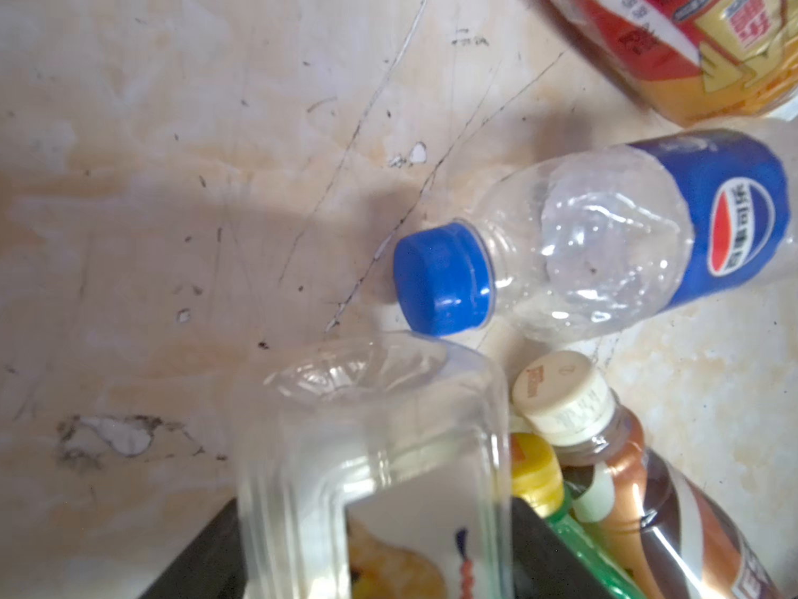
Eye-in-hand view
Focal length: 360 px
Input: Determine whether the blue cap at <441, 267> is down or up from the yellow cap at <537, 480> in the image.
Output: up
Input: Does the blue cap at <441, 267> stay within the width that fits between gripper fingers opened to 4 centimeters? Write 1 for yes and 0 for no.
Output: 1
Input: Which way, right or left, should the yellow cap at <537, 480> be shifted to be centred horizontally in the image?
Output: left
